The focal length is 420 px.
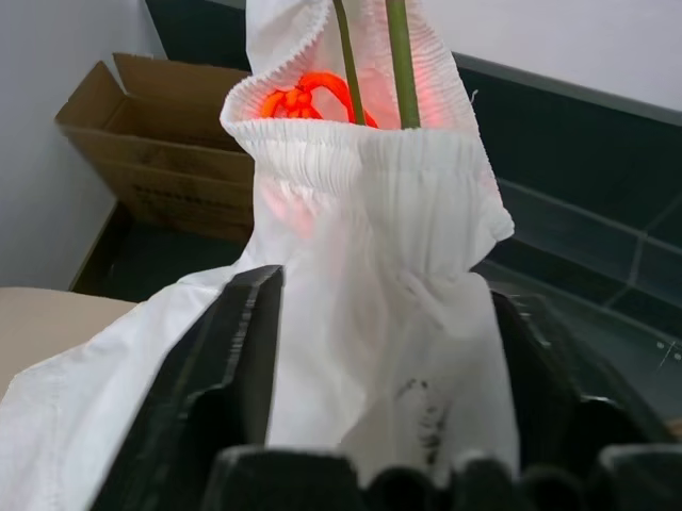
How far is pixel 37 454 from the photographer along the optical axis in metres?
0.260

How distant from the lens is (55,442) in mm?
264

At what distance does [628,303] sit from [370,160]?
3.404 feet

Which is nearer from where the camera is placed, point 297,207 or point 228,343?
point 228,343

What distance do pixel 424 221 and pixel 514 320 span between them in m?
0.024

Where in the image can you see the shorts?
(362,213)

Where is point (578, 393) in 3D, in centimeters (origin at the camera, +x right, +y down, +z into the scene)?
(3.5, 2.1, 6.2)

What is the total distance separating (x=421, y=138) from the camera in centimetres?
7.9

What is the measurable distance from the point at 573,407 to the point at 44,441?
0.315 m

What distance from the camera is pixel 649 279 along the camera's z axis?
0.861 m

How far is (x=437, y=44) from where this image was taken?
0.488ft

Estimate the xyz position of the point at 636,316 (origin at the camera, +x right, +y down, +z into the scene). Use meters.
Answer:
(0.660, 0.138, 0.921)

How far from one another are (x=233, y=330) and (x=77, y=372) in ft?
0.934

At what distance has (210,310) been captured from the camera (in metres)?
0.075

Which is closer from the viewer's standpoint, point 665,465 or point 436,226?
point 665,465

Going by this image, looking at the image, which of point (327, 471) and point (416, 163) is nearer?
point (327, 471)

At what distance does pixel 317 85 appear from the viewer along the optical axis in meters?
0.156

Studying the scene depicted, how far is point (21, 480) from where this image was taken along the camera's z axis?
25.2 centimetres

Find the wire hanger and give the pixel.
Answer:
(404, 66)
